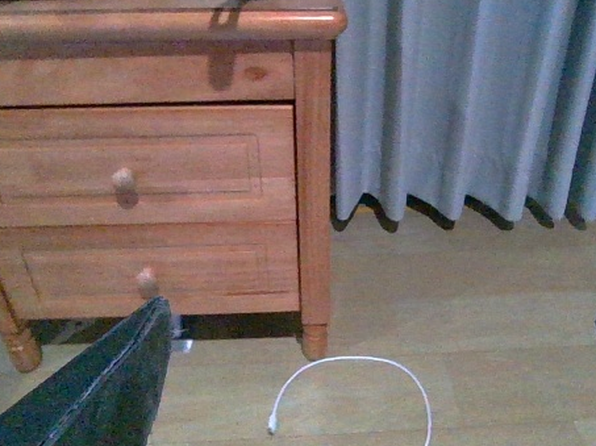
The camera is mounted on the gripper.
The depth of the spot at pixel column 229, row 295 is 70.6 cm.
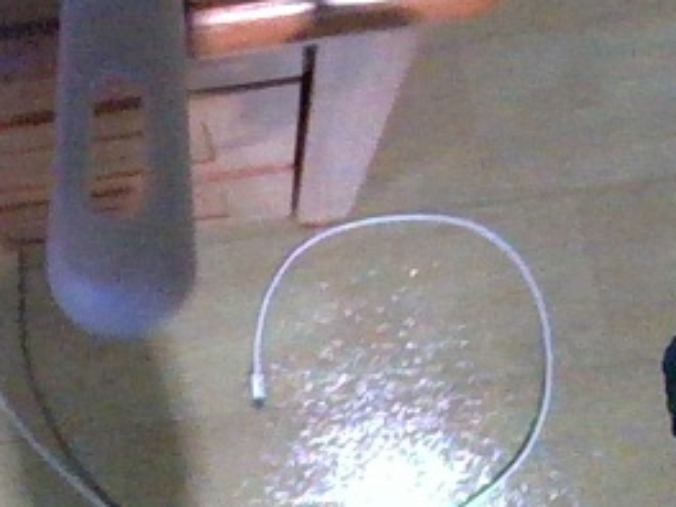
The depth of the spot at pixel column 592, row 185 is 76.3 cm.
